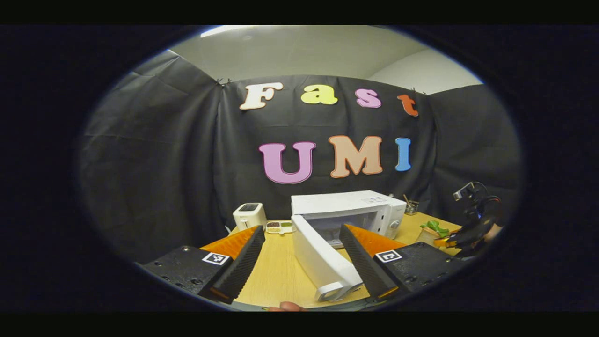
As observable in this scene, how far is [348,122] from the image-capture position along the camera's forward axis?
729mm

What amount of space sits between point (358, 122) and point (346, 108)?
108mm

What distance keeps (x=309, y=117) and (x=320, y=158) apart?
0.247 metres

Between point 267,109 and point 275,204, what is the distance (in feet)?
1.856

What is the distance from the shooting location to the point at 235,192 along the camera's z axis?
0.744 metres

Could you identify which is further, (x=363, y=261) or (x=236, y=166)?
(x=236, y=166)

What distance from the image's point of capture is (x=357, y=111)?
2.328ft

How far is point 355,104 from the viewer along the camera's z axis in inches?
27.77

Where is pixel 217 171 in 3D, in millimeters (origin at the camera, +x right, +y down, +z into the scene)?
(-451, -2, 735)

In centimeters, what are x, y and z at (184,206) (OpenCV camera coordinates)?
(-56.3, 19.0, 55.3)

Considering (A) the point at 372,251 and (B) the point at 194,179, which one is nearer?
(A) the point at 372,251

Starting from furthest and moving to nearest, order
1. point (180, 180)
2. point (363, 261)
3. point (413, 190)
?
1. point (413, 190)
2. point (180, 180)
3. point (363, 261)

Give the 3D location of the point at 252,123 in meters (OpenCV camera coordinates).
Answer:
(-0.239, -0.281, 0.708)

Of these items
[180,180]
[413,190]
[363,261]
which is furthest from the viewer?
[413,190]

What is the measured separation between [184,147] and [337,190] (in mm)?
823

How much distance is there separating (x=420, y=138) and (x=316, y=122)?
72.0 cm

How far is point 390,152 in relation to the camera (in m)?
0.739

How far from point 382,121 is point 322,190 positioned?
56.4 centimetres

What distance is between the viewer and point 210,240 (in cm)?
68.6

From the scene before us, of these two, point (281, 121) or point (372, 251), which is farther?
point (281, 121)

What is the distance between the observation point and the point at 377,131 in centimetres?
72.3

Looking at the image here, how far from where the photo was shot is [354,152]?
0.730 m

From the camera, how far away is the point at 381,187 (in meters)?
0.762
